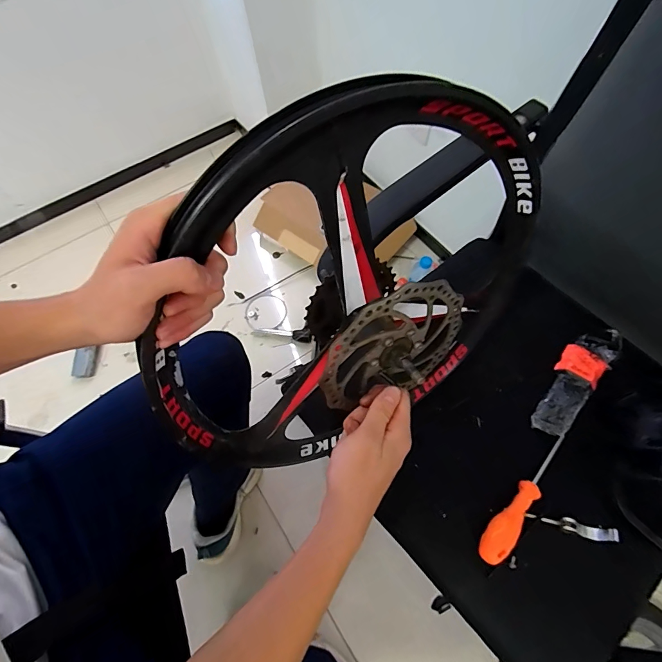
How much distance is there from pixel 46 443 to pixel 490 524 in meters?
0.53

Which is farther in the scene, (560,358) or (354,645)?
(354,645)

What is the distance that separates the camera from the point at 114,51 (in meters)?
1.23

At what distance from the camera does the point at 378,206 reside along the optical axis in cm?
44.1

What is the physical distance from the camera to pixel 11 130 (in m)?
1.20

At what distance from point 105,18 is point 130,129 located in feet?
1.09

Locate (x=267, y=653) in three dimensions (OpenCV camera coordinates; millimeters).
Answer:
(-44, 224, 276)

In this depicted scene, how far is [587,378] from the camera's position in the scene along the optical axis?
53.8 centimetres

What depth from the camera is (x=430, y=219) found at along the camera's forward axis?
115.1cm

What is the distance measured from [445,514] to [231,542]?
0.56 m

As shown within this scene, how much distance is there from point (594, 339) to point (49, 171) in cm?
160.6

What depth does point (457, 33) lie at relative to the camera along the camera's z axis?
48.56 inches

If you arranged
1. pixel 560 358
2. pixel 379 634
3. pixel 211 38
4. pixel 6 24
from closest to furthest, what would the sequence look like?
pixel 560 358, pixel 379 634, pixel 6 24, pixel 211 38

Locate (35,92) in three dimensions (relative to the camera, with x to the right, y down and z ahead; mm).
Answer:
(-868, -700, 1169)

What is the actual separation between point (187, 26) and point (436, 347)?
1389 millimetres

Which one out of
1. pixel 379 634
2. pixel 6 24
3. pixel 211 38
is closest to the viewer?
pixel 379 634

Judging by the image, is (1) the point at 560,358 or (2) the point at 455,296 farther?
(1) the point at 560,358

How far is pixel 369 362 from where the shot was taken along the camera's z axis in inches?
14.06

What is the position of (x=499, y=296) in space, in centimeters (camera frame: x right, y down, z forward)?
(20.9, -4.3, 49.5)

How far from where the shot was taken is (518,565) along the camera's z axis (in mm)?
452

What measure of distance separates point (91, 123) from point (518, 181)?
143.4 cm

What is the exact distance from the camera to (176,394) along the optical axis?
33.7 cm

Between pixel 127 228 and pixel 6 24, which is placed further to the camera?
pixel 6 24
